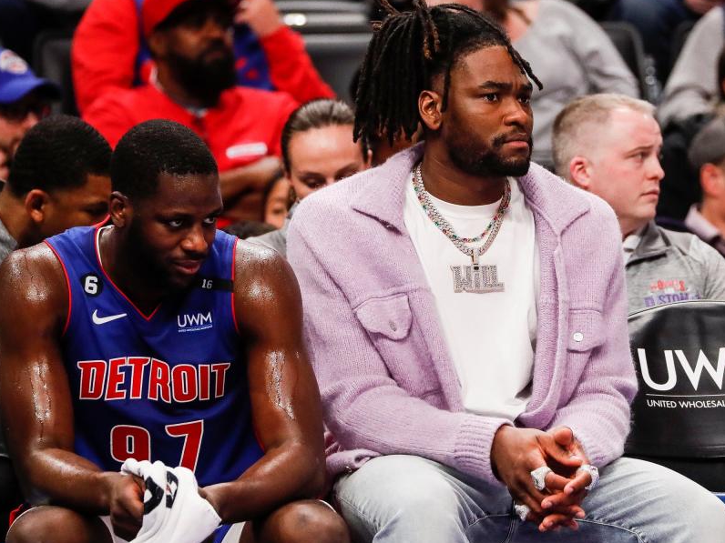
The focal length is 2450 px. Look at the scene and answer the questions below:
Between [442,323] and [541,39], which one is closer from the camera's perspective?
[442,323]

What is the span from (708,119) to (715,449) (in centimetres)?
435

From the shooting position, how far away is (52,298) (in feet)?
16.9

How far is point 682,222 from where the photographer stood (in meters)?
9.26

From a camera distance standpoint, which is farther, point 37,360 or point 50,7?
point 50,7

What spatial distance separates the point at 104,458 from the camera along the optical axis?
5.28 meters

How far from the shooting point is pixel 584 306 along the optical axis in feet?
18.8

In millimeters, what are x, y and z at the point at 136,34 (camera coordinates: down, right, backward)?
(-962, -916, -9918)

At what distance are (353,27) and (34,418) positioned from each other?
6.77 meters

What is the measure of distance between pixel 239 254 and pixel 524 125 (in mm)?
829

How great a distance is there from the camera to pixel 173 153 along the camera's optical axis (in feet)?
16.9

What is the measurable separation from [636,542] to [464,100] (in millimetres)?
1247

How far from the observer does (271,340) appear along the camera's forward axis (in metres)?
5.25

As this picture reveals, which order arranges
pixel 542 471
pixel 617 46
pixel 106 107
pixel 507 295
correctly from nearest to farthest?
pixel 542 471
pixel 507 295
pixel 106 107
pixel 617 46

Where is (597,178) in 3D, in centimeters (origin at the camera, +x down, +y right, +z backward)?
(-30, 76, -792)

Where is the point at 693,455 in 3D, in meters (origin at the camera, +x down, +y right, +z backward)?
(0.46, 0.83, -6.13)

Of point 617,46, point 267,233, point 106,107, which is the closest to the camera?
point 267,233

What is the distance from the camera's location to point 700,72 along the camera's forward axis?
11.6 metres

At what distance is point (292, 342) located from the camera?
5275 mm

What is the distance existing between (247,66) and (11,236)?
437 cm

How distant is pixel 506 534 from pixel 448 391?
1.14 feet

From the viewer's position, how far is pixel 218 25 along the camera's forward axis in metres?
9.92

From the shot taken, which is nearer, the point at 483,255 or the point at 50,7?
the point at 483,255
